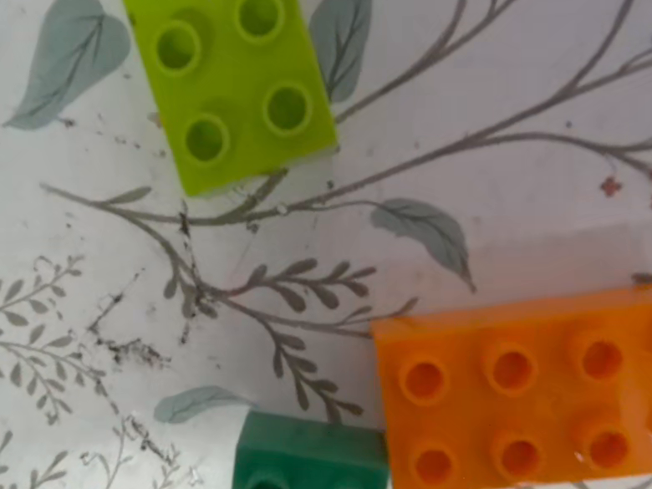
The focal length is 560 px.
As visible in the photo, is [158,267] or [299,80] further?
[158,267]

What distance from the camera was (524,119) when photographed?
0.128m

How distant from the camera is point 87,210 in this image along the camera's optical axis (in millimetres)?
128

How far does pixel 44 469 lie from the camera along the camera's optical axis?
0.429 ft

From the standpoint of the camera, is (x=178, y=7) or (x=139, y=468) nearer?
(x=178, y=7)

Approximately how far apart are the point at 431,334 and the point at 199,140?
57mm

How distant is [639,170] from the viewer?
12.9 centimetres

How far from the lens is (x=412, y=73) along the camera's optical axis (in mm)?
128

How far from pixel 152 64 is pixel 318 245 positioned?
0.050 m

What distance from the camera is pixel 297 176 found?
0.128 meters

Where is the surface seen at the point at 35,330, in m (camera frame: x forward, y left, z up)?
(0.129, 0.071, -0.020)

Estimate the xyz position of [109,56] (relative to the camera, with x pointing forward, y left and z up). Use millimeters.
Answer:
(126, 49, 39)

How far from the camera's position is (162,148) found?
5.02 inches

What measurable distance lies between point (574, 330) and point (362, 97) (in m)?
0.062

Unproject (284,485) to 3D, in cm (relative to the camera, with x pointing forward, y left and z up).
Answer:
(10.8, 0.9, -4.5)

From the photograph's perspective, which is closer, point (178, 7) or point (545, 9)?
point (178, 7)

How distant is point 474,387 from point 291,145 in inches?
2.20

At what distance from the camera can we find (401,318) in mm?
128

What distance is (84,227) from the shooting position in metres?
0.128

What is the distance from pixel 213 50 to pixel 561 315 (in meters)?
0.080
